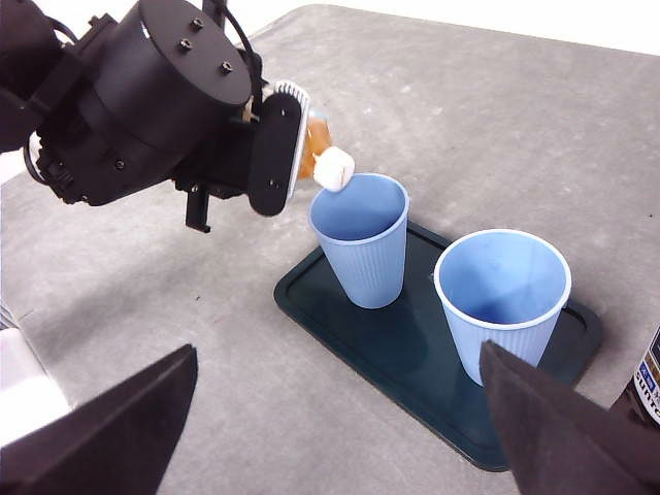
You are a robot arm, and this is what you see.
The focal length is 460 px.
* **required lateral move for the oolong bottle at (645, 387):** right
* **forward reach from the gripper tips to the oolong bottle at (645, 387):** 9.2 cm
